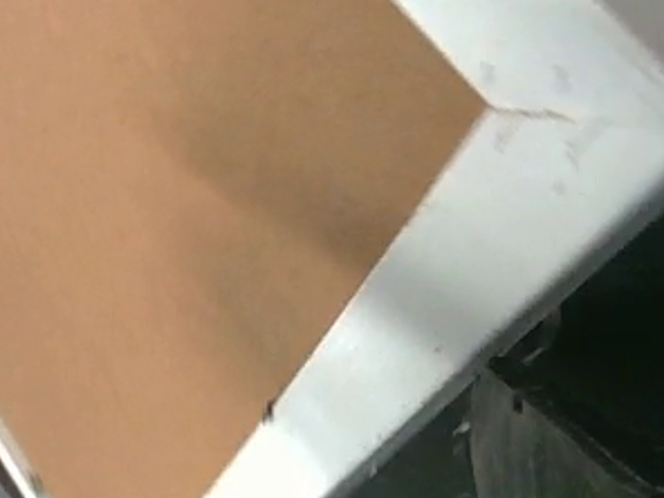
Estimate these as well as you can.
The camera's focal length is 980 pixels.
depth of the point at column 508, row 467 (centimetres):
12.9
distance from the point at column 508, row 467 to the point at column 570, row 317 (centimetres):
2.7
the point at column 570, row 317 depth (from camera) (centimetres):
14.6
